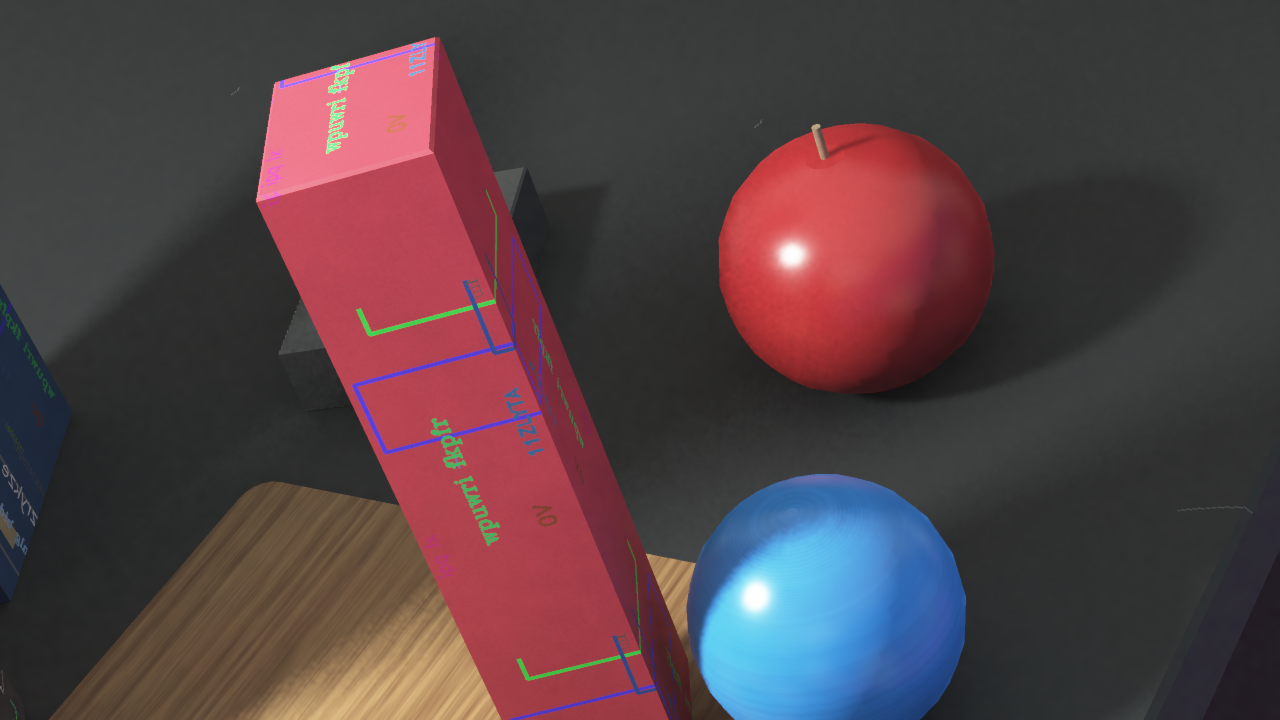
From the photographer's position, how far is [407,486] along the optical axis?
1.770 feet

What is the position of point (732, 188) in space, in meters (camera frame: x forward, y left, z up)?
(0.806, -0.030, 0.056)

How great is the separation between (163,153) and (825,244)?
0.365m

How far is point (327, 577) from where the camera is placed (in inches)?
27.89

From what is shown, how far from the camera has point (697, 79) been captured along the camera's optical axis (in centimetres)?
86.5

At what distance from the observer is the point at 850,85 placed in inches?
32.81

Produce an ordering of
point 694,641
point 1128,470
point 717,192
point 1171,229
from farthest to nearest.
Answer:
point 717,192 → point 1171,229 → point 1128,470 → point 694,641

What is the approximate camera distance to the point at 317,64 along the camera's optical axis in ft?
3.138

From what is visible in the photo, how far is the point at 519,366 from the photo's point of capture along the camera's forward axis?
1.709 feet

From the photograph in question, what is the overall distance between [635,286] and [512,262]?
0.240 m

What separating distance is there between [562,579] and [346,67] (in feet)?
0.411

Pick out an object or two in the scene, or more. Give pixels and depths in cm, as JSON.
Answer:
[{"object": "ball", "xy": [826, 605], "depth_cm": 55.6}]

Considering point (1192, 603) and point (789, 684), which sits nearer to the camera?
point (789, 684)

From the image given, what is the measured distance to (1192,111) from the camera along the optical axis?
76.5cm

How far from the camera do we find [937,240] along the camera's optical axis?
0.662 meters

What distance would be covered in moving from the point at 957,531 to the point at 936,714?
6.4cm

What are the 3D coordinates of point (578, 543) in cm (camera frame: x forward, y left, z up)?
(55.2, 1.4, -4.1)

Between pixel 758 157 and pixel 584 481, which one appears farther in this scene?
pixel 758 157
